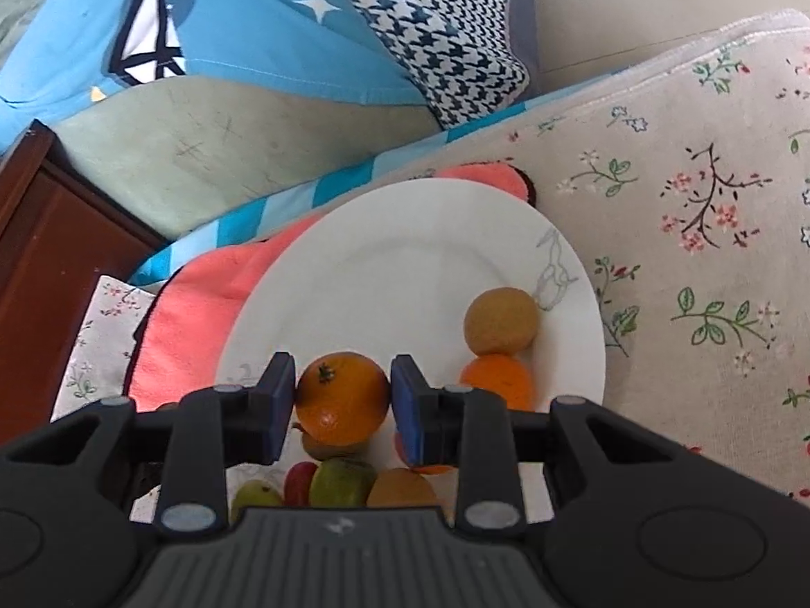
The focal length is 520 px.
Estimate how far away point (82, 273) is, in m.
0.450
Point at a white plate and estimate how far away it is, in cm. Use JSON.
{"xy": [382, 280], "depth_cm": 26.2}
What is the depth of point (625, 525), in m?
0.050
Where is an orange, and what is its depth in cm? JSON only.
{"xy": [340, 399], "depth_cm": 12.9}
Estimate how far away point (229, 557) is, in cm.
4.9
